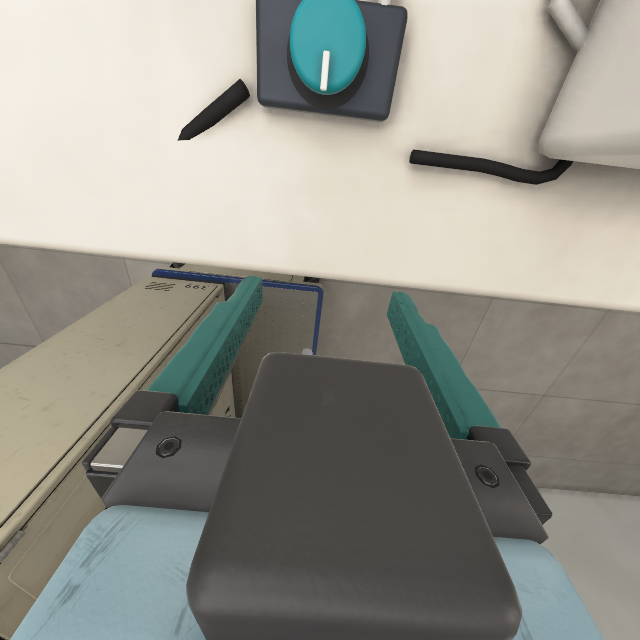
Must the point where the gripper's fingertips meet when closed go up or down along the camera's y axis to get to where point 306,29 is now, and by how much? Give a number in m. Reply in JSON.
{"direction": "up", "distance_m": 0.154}

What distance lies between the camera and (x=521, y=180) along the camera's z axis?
221mm

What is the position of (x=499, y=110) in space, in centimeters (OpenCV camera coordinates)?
(13.9, -16.2, 20.5)

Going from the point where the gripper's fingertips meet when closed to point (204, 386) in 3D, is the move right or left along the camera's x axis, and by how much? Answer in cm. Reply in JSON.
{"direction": "left", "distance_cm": 4.2}

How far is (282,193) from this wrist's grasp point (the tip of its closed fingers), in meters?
0.13

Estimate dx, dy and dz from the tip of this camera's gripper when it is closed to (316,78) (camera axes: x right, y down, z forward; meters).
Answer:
(-0.006, -0.136, -0.003)

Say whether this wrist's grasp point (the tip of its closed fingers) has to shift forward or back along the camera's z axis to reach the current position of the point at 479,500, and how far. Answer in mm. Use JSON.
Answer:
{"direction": "back", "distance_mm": 116}

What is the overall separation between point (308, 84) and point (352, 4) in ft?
0.14

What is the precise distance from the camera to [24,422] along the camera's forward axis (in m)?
0.40

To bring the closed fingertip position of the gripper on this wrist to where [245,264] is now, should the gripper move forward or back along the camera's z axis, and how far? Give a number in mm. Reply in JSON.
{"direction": "forward", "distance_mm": 107}

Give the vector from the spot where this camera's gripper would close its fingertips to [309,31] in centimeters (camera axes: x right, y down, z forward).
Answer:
(-1.0, -15.4, -1.3)

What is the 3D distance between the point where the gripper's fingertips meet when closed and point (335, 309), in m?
0.97

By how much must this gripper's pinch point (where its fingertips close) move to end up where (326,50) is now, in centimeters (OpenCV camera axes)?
(0.0, -14.6, -1.0)

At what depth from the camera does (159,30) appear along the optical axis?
187mm

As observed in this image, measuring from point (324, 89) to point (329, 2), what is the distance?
0.04 metres

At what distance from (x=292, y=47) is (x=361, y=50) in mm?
41

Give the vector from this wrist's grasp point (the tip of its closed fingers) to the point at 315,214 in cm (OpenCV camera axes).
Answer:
(-0.8, -8.4, 7.9)

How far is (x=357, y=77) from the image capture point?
7.29 inches

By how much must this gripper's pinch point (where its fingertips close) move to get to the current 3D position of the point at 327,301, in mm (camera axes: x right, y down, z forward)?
(28, -63, 951)

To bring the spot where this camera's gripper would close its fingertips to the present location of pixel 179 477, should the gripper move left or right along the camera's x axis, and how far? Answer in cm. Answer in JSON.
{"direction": "left", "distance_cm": 3.1}
